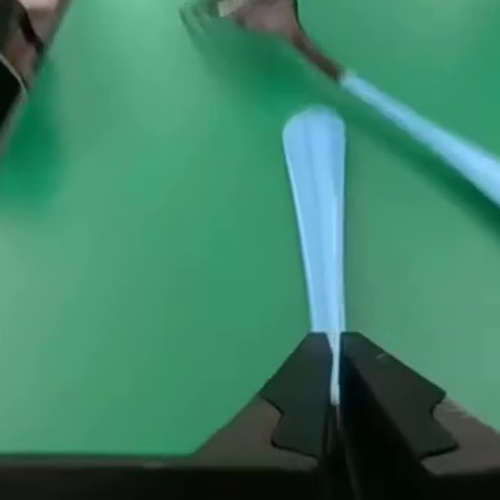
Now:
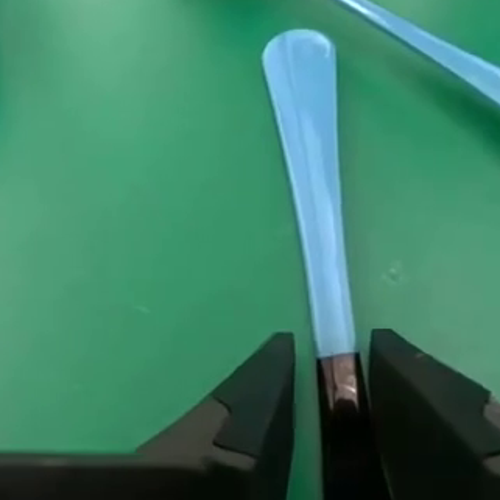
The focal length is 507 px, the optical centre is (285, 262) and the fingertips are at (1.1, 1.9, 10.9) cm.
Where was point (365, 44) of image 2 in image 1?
[371, 125]
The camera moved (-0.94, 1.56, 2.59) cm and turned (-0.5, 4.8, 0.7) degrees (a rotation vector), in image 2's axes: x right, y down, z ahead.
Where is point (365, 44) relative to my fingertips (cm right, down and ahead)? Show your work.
Same point in image 1: (371, 125)
Lens distortion: small
Corrected for the turn = (371, 125) rotated by (0.5, -4.8, -0.7) degrees = (326, 121)
Shift in y = 121 - 44 = 77 px
Pixels from centre = 121 - 262 = -141 px
Depth = (focal length * move down - pixels from centre * move ahead) / shift = (507 * 1.56 - (-141) * 2.59) / 77 = (790.92 - (-365.19)) / 77 = 1156.11 / 77 = 15.0 cm
Right of the camera = (x - centre x) * depth / focal length = (365 - 285) * 15.0 / 507 = 2.4 cm
Down from the camera = (y - centre y) * depth / focal length = (44 - 262) * 15.0 / 507 = -6.4 cm
Offset = (right, down, depth) - fingertips = (2.4, -6.4, 15.0) - (1.1, 1.9, 10.9) = (1.3, -8.3, 4.1) cm
Is that point where the fingertips would close? no
